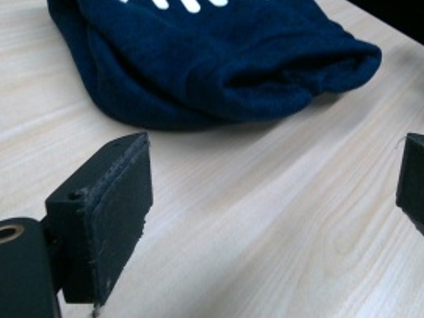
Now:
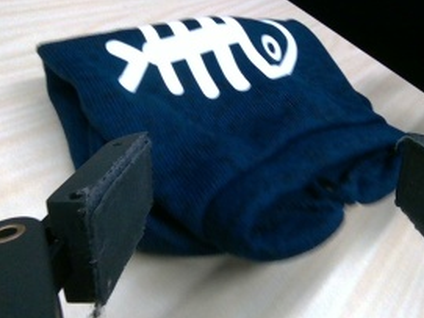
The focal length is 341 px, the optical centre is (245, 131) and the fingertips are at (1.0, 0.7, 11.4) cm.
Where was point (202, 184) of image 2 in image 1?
[185, 60]
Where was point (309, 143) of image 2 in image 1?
[279, 40]
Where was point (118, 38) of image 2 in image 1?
out of view
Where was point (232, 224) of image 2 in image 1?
[208, 77]
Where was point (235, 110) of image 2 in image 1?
[214, 21]
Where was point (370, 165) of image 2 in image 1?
[337, 68]
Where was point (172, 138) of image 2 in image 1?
[159, 33]
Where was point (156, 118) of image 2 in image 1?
[144, 18]
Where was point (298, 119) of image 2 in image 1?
[269, 24]
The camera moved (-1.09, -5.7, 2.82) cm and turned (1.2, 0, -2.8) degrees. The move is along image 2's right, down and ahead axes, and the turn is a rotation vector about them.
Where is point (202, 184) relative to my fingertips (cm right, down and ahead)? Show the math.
Same point in image 1: (185, 60)
Lens distortion: small
With the camera's turn undone = (185, 60) rotated by (-1.2, 0, 2.8) degrees = (189, 65)
Parallax in y = 65 − 184 = -119 px
Pixels from centre = 65 − 131 = -66 px
Depth = (focal length × move down − pixels from centre × move ahead) ÷ parallax = (341 × (-5.7) − (-66) × 2.82) ÷ (-119) = (-1943.7 − (-186.12)) ÷ (-119) = -1757.58 ÷ (-119) = 14.8 cm
Right of the camera = (x − centre x) × depth ÷ focal length = (202 − 245) × 14.8 ÷ 341 = -1.9 cm
Down from the camera = (y − centre y) × depth ÷ focal length = (184 − 131) × 14.8 ÷ 341 = 2.3 cm
From the fingertips = (right, down, depth) − fingertips = (-1.9, 2.3, 14.8) − (1.0, 0.7, 11.4) = (-2.9, 1.6, 3.4) cm
Between the fingers? no
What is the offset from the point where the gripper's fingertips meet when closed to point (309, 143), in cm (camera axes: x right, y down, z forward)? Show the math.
Same point in image 1: (279, 40)
Lens distortion: small
With the camera's turn undone = (279, 40) rotated by (-1.2, 0, 2.8) degrees = (283, 49)
Parallax in y = 49 − 143 = -94 px
Pixels from centre = 49 − 131 = -82 px
Depth = (focal length × move down − pixels from centre × move ahead) ÷ parallax = (341 × (-5.7) − (-82) × 2.82) ÷ (-94) = (-1943.7 − (-231.24)) ÷ (-94) = -1712.46 ÷ (-94) = 18.2 cm
Right of the camera = (x − centre x) × depth ÷ focal length = (309 − 245) × 18.2 ÷ 341 = 3.4 cm
Down from the camera = (y − centre y) × depth ÷ focal length = (143 − 131) × 18.2 ÷ 341 = 0.6 cm
From the fingertips = (right, down, depth) − fingertips = (3.4, 0.6, 18.2) − (1.0, 0.7, 11.4) = (2.4, -0.1, 6.8) cm
Between the fingers? no
